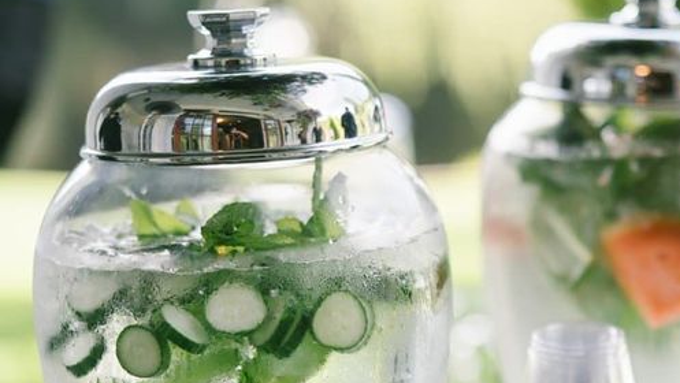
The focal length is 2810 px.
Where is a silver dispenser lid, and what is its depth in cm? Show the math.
Position in the image: (234, 101)
Edges: (89, 111), (379, 96)
Size in pixels = sqrt((379 - 89)^2 + (111 - 96)^2) = 290 px
True size ≈ 16.0 cm
Depth = focal length * true size / size in pixels = 2810 * 16.0 / 290 = 155.0 cm
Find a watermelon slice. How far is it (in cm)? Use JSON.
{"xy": [673, 267], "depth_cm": 183.1}
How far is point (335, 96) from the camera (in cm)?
156.7
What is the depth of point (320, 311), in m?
1.53
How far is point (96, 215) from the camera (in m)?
1.56
